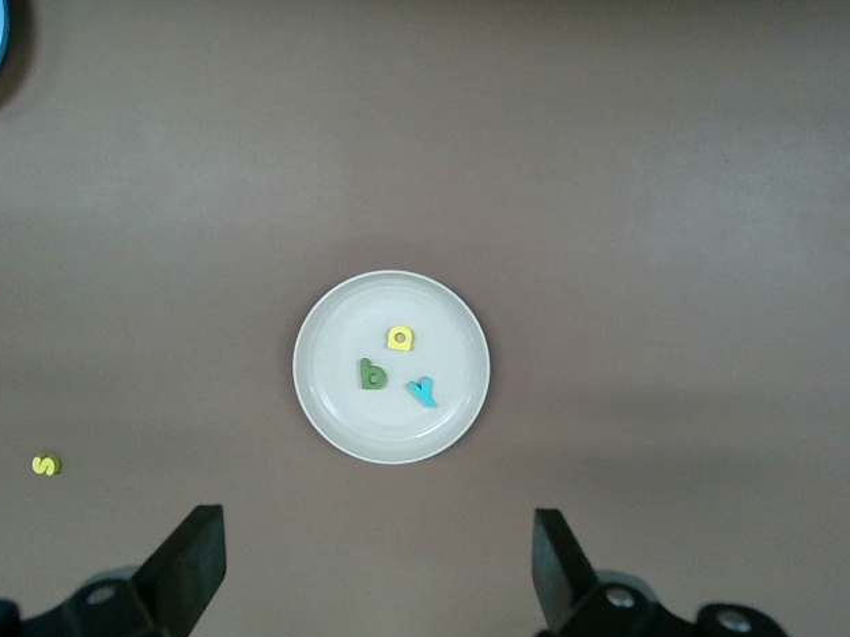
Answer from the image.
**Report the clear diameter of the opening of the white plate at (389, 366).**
about 0.188 meters

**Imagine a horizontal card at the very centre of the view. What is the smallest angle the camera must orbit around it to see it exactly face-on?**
about 6 deg

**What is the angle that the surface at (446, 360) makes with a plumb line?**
about 86 deg

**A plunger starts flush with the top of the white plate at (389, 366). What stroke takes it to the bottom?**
about 0.018 meters

